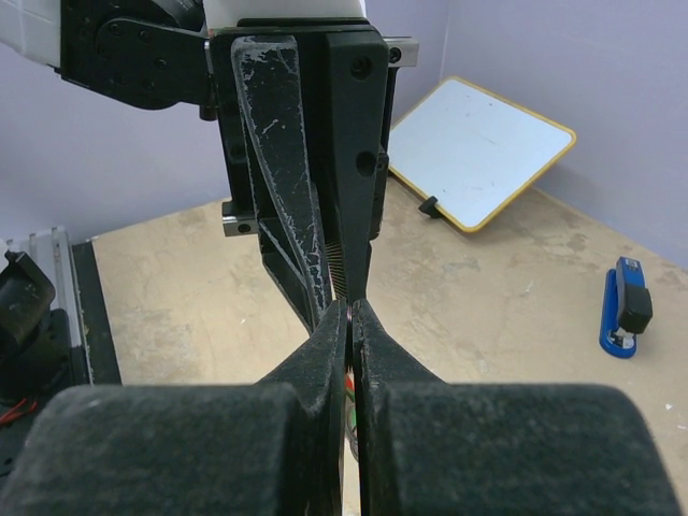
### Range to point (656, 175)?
about 58.1 cm

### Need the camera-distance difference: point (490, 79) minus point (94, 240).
about 12.6 cm

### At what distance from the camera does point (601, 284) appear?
about 56.0 cm

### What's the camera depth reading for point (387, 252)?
about 61.6 cm

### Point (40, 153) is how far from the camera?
about 57.6 cm

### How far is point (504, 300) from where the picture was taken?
about 53.8 cm

